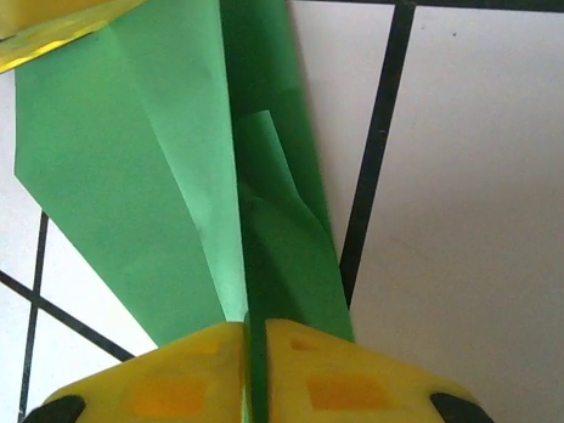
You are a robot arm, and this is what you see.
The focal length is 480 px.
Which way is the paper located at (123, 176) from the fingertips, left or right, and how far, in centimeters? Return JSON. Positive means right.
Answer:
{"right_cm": -3.5}
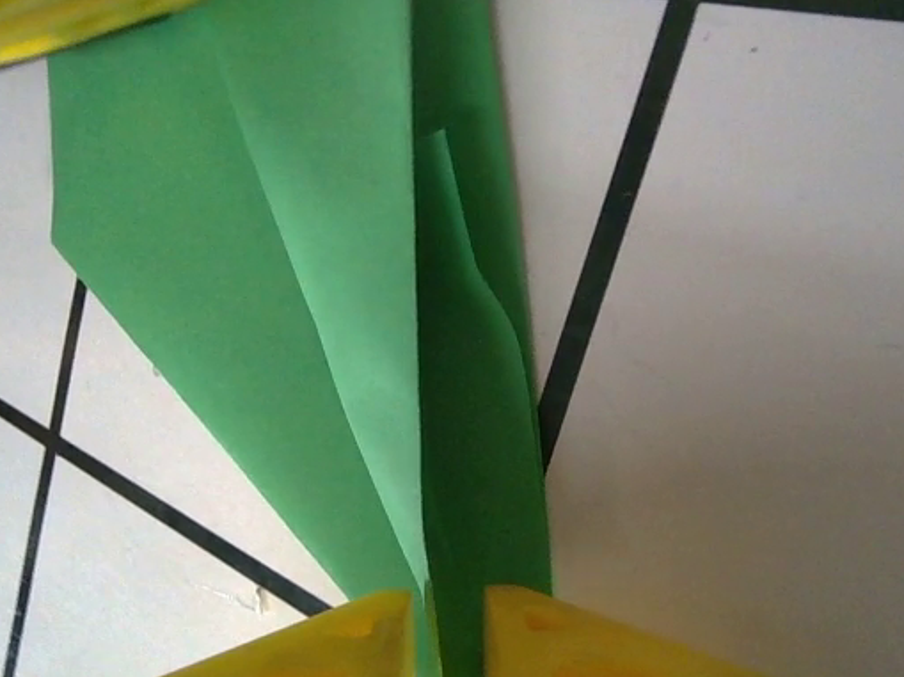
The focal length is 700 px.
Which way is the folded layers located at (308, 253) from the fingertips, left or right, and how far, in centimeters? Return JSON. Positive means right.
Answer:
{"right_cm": -2.1}
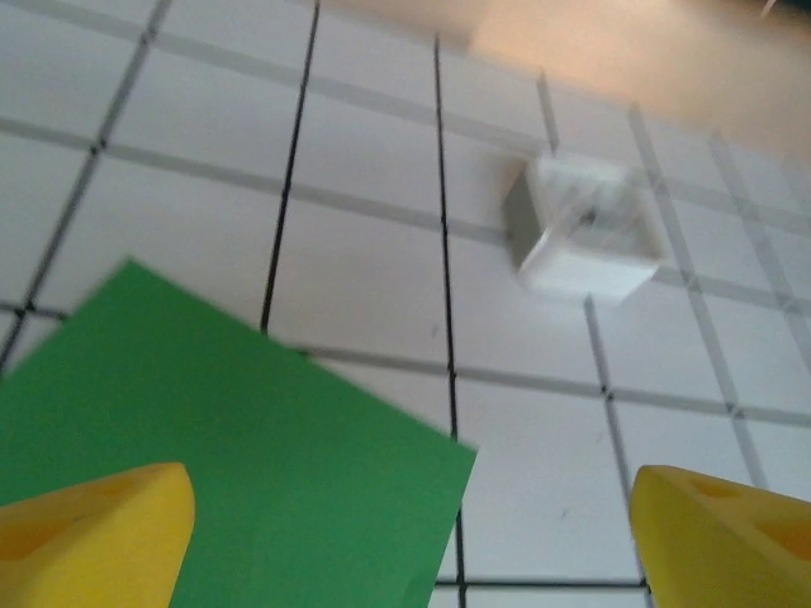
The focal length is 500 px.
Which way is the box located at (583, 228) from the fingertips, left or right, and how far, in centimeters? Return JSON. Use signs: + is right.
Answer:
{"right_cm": 10.9}
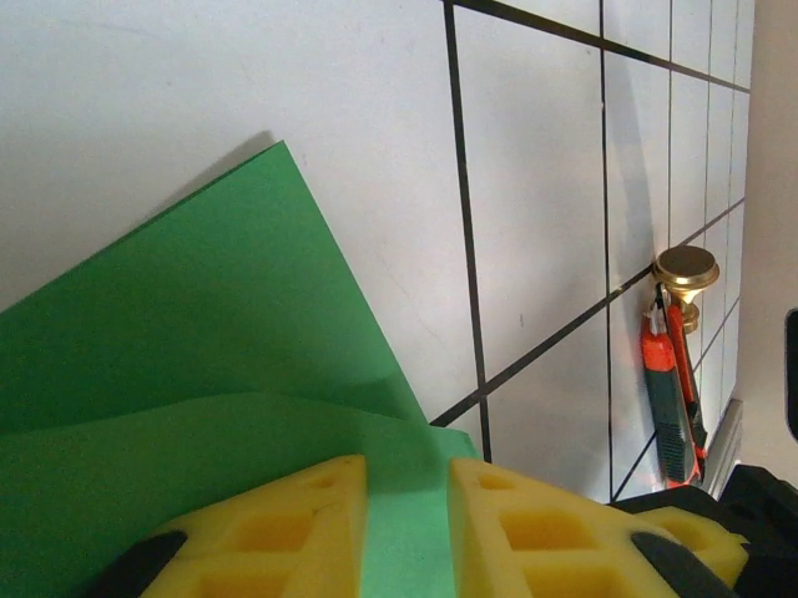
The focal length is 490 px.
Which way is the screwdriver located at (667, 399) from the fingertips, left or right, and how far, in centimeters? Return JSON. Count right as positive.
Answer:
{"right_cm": 14.1}
